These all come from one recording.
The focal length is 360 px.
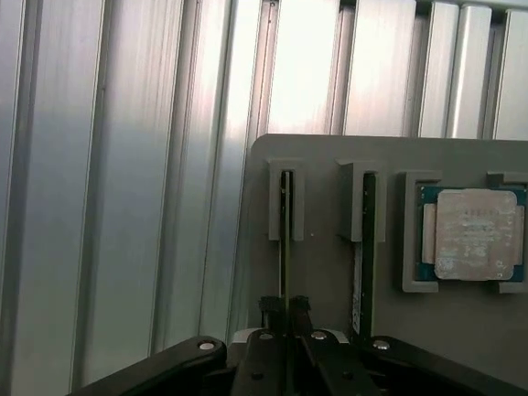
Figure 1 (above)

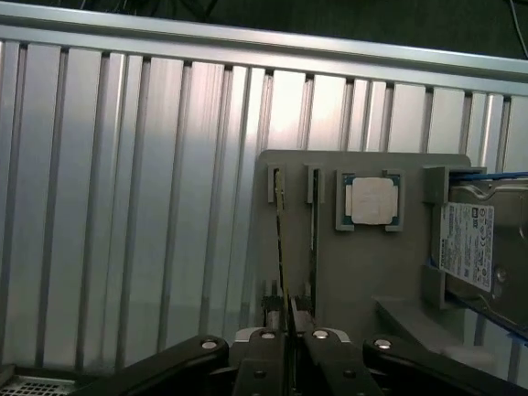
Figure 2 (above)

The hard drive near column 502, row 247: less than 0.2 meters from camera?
No.
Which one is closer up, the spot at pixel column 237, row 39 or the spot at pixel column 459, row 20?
The spot at pixel column 237, row 39.
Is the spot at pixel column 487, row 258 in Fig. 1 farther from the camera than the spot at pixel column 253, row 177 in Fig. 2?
No.
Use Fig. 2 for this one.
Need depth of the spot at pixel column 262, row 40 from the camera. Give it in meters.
0.345 meters.
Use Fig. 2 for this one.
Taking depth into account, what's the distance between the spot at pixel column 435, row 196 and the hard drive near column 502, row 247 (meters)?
0.090 meters.
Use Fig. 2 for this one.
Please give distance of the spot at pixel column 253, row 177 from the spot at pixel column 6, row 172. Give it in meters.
0.239 meters.
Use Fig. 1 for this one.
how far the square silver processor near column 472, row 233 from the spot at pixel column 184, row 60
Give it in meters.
0.164 meters.
